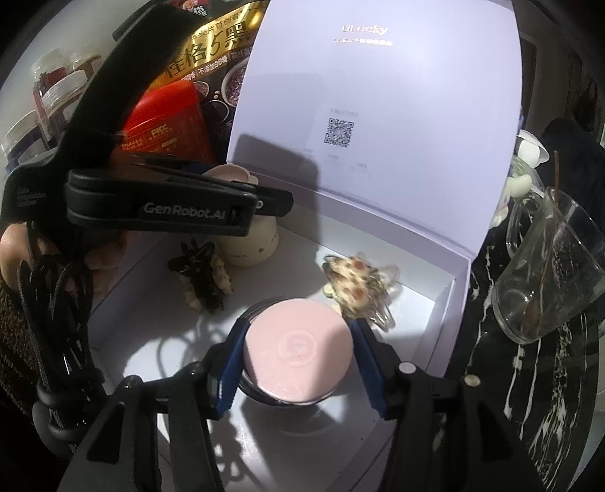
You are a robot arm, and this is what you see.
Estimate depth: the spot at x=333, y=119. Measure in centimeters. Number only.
13.6

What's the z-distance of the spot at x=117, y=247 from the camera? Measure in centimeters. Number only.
9.2

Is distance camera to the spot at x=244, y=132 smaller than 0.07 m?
No.

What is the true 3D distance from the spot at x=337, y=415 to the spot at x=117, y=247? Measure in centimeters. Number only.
15.8

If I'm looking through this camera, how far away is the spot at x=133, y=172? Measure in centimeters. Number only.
7.0

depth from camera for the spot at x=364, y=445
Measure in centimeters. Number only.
10.2

